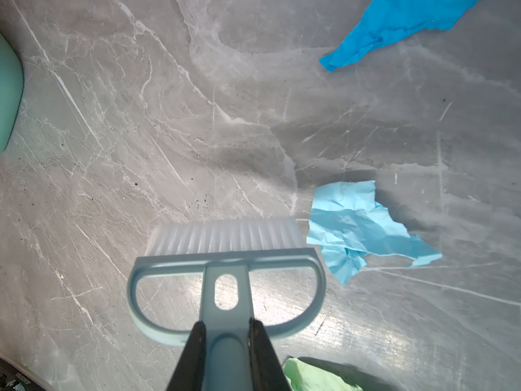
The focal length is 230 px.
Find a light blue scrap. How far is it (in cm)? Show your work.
Position in the image: (354, 229)
Opposite edges: (329, 268), (388, 213)
Apparent size = √((388 − 329)² + (268 − 213)²) = 81 px
Real size ≈ 5.5 cm
Depth = focal length × real size ÷ apparent size = 230 × 5.5 ÷ 81 = 15.6 cm
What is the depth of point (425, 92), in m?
0.156
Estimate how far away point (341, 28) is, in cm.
17.3
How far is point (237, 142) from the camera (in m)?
0.215
